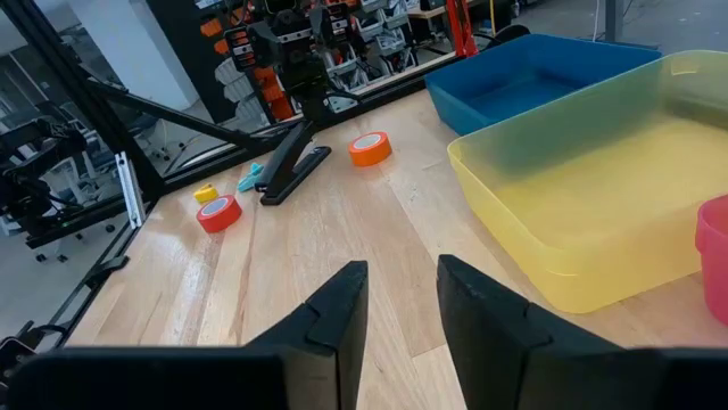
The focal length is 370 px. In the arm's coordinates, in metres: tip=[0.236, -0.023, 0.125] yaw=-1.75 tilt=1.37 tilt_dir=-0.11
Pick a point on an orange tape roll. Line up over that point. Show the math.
Orange tape roll: pixel (370, 148)
Going straight down, the gripper lands: below the image
Error right in the image: about -0.042 m
Error up in the image: about 0.357 m
Image right, in the arm's axes = (cos(yaw), sin(yaw)) = (cos(-1.75), sin(-1.75)) = (-0.178, -0.984)
Image up, in the arm's axes = (-sin(yaw), cos(yaw)) = (0.984, -0.178)
Move = error right * image right + error up * image up = -0.042 * (-0.178, -0.984) + 0.357 * (0.984, -0.178) = (0.359, -0.022) m
New position = tip + move = (0.236, -0.023) + (0.359, -0.022) = (0.595, -0.045) m
Length of the move = sqrt(0.359^2 + (-0.022)^2) = 0.360 m
Lined up already (within 0.02 m)? 0.360 >= 0.02, so no
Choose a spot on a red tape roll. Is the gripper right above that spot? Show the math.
Red tape roll: pixel (221, 211)
Going straight down, the gripper lands: below the image
Error right in the image: about -0.244 m
Error up in the image: about 0.310 m
Image right, in the arm's axes = (cos(yaw), sin(yaw)) = (cos(-1.75), sin(-1.75)) = (-0.178, -0.984)
Image up, in the arm's axes = (-sin(yaw), cos(yaw)) = (0.984, -0.178)
Move = error right * image right + error up * image up = -0.244 * (-0.178, -0.984) + 0.310 * (0.984, -0.178) = (0.348, 0.185) m
New position = tip + move = (0.236, -0.023) + (0.348, 0.185) = (0.584, 0.162) m
Length of the move = sqrt(0.348^2 + 0.185^2) = 0.394 m
Lined up (within 0.02 m)? 0.394 >= 0.02, so no
